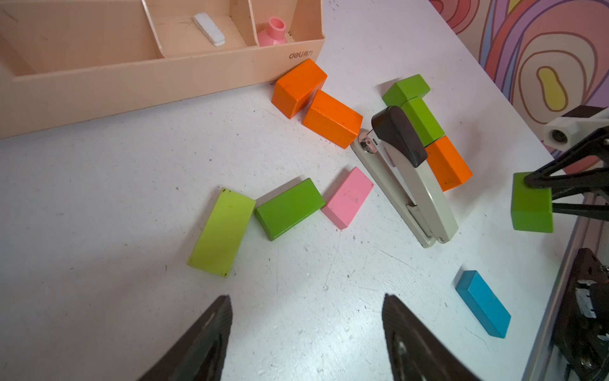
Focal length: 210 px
In this image, the blue block at 491,314 sits on the gripper's right.
Only counting the approach direction, the green block at 214,251 is forward of the fingertip plane by 58 millimetres.
To reach the pink block at 343,205, the hand has to go right.
From the end effector fingertips to the orange brick at 297,86 it is 195 millimetres.
Measured against the claw, the green block at 214,251 lies left.
In the camera picture, the vertical way to aim at the blue block at 491,314 is down.
In the gripper's forward direction, the gap from the tips to the blue block at 491,314 measures 82 millimetres.
Only counting the approach direction, the pink block at 343,205 is forward of the fingertip plane by 116 millimetres.
